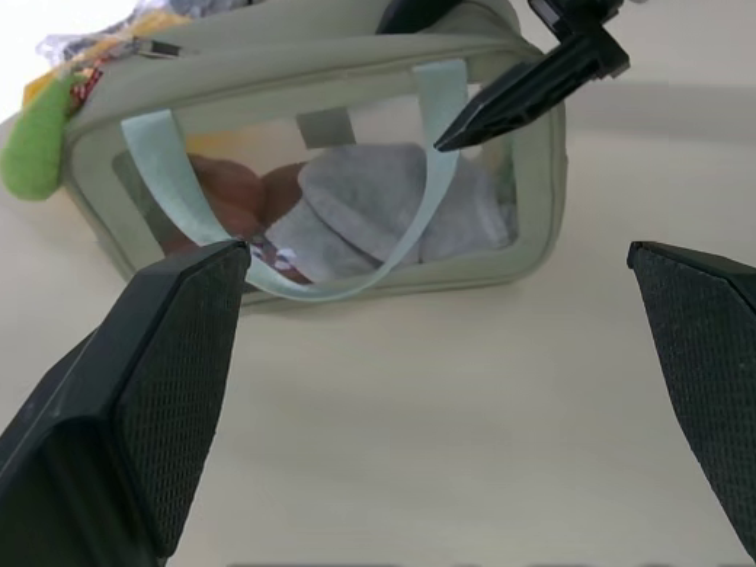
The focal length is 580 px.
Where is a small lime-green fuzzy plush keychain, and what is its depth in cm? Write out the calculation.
Pixel: (29, 166)
Edge pixels: (23, 199), (48, 84)
Apparent span = √((48 − 23)² + (199 − 84)²) = 118 px
Actual span ≈ 5.7 cm
Depth = focal length × actual span / apparent span = 580 × 5.7 / 118 = 28.0 cm
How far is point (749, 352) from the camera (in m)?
0.07
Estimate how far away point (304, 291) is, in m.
0.33
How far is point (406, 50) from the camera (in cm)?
25.8
